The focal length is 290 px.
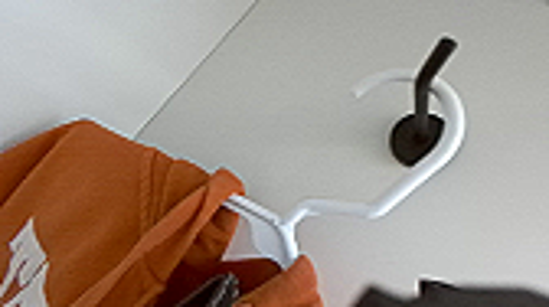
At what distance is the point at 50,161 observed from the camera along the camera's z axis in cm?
25.8

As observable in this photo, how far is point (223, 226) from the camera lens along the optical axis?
21.3 centimetres

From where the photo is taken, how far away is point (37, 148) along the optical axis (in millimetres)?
275

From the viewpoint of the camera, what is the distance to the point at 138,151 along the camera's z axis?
8.91 inches

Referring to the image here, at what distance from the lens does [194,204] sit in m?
0.180

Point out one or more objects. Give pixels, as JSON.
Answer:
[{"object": "white hanger", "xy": [383, 204]}, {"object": "black-tipped hook", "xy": [419, 106]}]

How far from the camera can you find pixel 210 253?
0.214 meters
